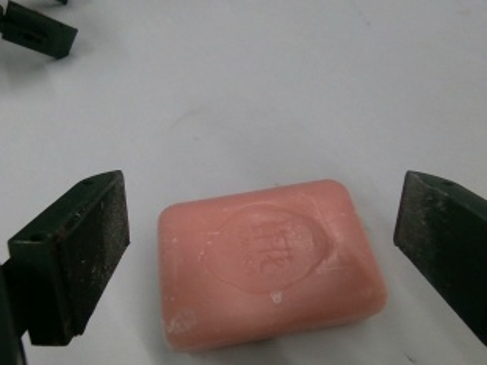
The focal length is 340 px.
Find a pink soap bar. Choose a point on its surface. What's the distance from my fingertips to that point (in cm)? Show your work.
Where the fingertips would meet: pixel (260, 197), depth ≈ 11.2 cm
Pink soap bar: pixel (269, 269), depth ≈ 11.6 cm
Ahead = object depth - fingertip depth = 11.6 - 11.2 = 0.4 cm
Right of the fingertips ≈ 0.3 cm
Down from the fingertips ≈ 2.5 cm
Straight-line distance = √(ahead² + right² + down²) = √(0.4² + 0.3² + 2.5²) = 2.5 cm
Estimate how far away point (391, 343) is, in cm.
12.6
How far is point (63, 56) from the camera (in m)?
0.233
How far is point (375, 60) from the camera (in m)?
0.217
